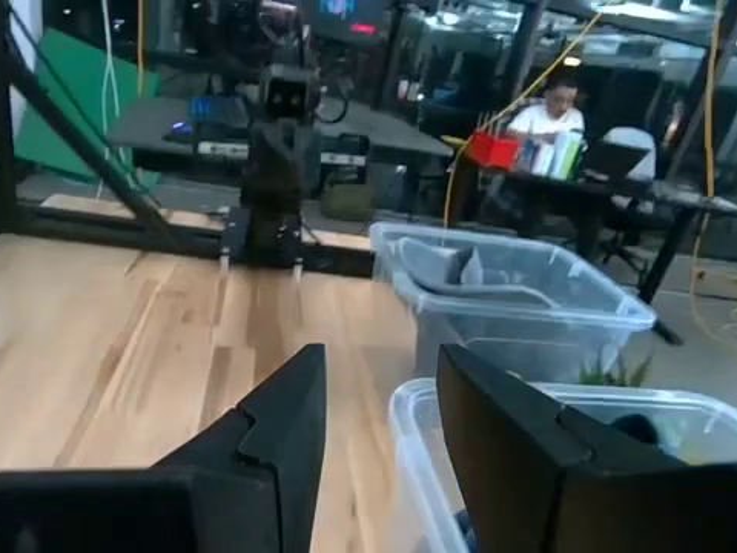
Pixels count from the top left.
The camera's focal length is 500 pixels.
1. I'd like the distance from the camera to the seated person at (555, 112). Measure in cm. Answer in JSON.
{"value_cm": 349.3}
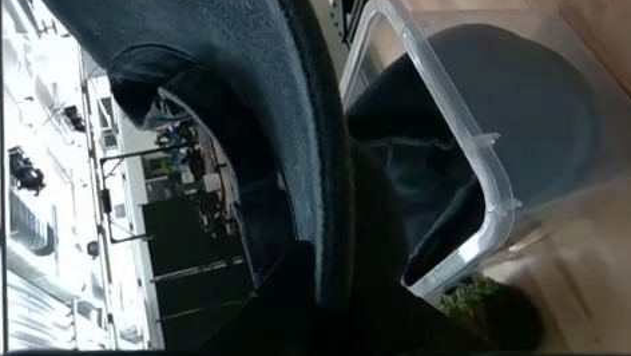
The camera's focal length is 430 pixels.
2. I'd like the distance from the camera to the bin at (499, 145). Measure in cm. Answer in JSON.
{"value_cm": 24.5}
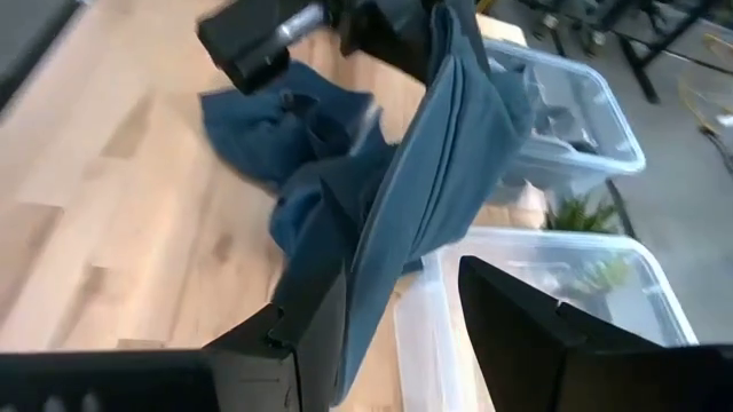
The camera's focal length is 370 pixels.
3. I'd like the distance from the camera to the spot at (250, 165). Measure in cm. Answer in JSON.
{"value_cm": 43.7}
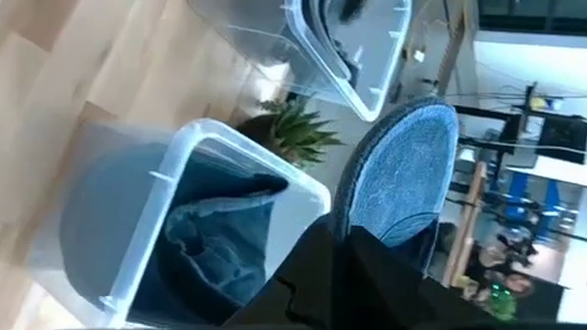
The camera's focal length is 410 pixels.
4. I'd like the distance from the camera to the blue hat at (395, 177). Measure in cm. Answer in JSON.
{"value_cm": 13.6}
